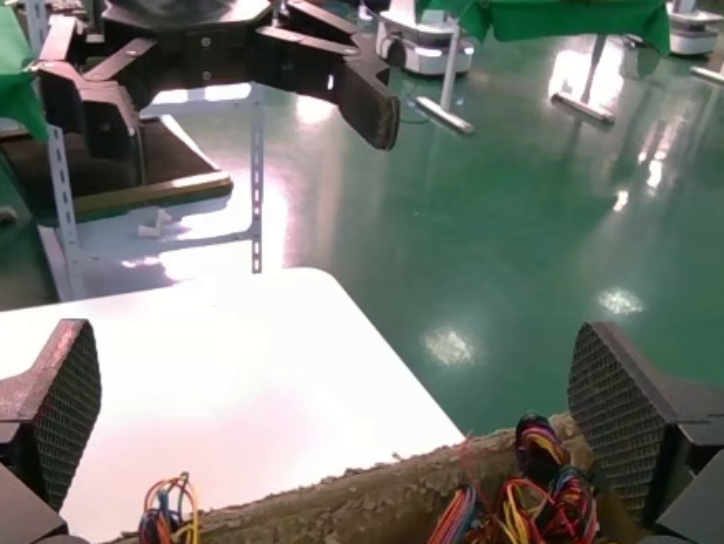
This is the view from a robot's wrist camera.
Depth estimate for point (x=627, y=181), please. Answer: Approx. 2.92 meters.
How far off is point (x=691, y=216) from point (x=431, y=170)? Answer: Approx. 0.94 meters.
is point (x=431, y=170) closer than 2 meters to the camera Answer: No.
